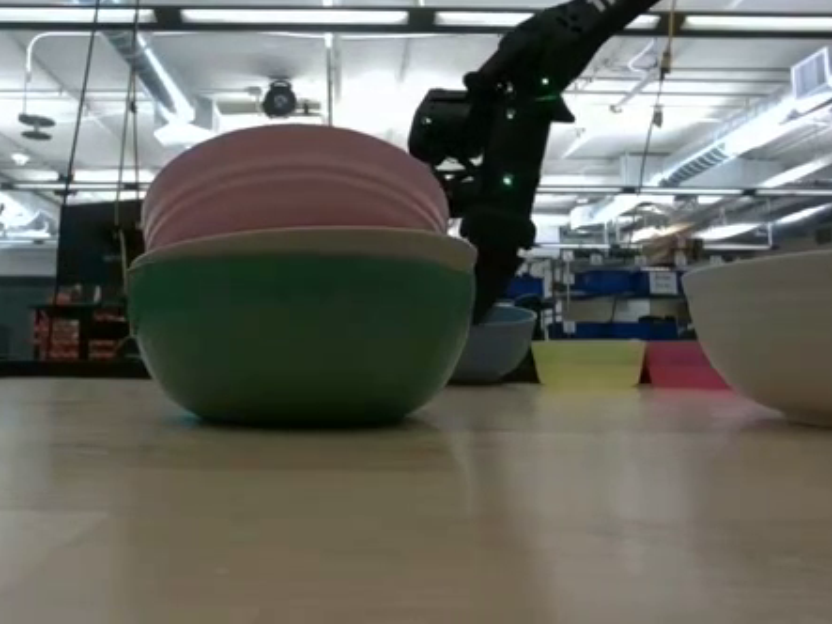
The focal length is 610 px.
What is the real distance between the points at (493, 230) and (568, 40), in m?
0.189
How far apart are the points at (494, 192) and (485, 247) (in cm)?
5.6
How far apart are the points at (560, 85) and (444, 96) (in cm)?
11.2
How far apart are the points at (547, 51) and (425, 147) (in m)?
0.142
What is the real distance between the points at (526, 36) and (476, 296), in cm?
23.6
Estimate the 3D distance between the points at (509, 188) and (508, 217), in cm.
7.2
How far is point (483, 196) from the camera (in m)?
0.570
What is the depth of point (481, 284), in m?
0.566
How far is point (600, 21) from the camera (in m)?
0.535
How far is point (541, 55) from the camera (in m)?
0.548
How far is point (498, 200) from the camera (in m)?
0.562
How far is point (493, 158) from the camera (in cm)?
56.7
